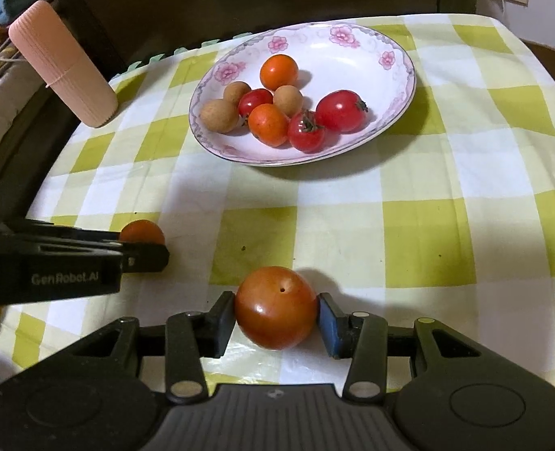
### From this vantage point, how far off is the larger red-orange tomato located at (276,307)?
4.8 inches

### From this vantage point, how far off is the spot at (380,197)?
7.4 inches

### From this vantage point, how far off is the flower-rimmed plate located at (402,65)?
7.7 inches

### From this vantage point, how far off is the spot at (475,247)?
6.1 inches

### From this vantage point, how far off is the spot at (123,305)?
7.9 inches

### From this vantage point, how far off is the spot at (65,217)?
10.5 inches

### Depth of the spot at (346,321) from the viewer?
4.0 inches

